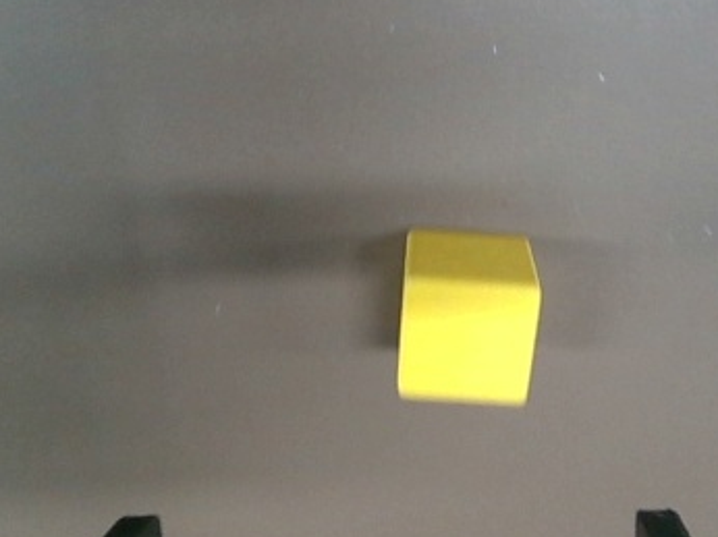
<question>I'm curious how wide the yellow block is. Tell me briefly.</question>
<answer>About 5.1 cm across.</answer>
